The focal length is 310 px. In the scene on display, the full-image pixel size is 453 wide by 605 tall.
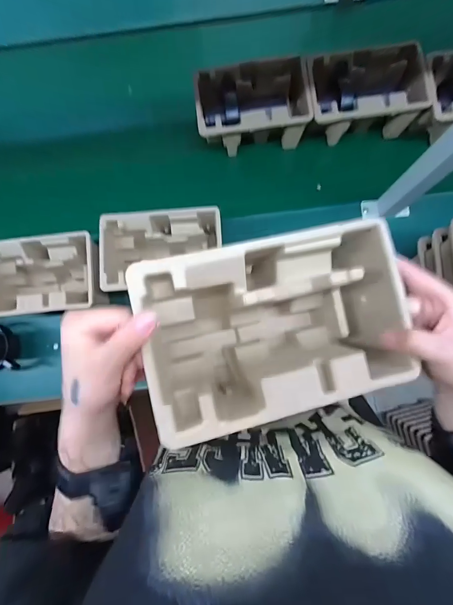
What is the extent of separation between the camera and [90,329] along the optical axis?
233mm

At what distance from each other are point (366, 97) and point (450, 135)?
0.796 feet

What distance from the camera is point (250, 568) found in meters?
0.172

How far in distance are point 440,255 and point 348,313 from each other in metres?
0.286

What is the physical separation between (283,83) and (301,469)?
0.687 m

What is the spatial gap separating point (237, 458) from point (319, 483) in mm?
65

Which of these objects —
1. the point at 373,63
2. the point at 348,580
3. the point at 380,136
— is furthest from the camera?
the point at 380,136

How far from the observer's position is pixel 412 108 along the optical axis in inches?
23.02

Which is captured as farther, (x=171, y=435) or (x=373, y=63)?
(x=373, y=63)

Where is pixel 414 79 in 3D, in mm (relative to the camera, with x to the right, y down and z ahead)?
(382, -452, 624)

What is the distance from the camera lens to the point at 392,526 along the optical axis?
7.45 inches

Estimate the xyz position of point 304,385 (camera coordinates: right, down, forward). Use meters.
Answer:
(0.063, 0.067, 0.249)

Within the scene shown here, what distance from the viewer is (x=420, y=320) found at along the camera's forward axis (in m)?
0.279

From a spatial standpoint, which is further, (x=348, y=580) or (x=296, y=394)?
(x=296, y=394)

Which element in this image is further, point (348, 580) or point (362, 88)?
point (362, 88)

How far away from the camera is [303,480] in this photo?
224 millimetres

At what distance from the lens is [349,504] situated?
20.5cm

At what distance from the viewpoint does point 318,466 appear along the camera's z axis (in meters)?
0.236

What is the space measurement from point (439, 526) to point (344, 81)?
726 millimetres

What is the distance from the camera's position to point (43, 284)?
2.178 ft

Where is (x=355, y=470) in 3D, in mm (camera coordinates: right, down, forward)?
(96, 125, 228)

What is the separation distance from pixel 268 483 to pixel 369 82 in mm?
730

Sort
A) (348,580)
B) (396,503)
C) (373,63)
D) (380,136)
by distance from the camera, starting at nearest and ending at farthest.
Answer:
(348,580), (396,503), (373,63), (380,136)
